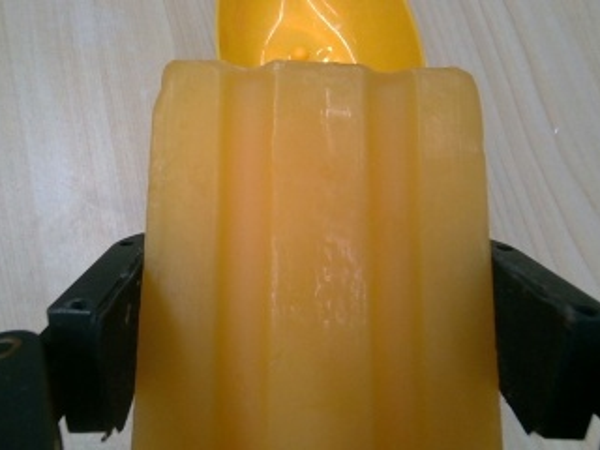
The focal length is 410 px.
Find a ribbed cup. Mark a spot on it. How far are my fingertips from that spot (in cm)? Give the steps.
Where the fingertips would meet: pixel (299, 248), depth ~ 11.2 cm
Ribbed cup: pixel (317, 263), depth ~ 7.4 cm
Forward = object depth - fingertip depth = 7.4 - 11.2 = -3.8 cm
Right of the fingertips ~ 0.0 cm
Down from the fingertips ~ 0.0 cm
Distance = sqrt(forward**2 + right**2 + down**2) = sqrt((-3.8)**2 + 0.0**2 + 0.0**2) = 3.8 cm
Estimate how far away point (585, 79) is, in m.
0.22
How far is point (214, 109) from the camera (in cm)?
8.0
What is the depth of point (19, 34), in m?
0.21
